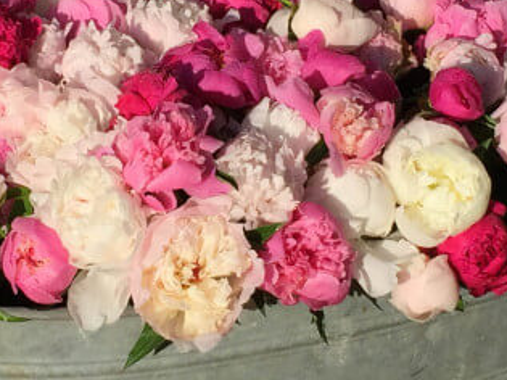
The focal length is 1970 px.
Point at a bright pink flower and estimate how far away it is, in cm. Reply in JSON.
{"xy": [169, 155], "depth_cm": 188.7}
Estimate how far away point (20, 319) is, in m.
2.012
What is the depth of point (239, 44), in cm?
208.3
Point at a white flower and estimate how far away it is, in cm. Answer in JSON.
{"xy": [435, 182], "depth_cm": 196.2}
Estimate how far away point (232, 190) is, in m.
1.923
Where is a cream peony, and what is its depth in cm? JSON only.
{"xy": [193, 274], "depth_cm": 192.4}
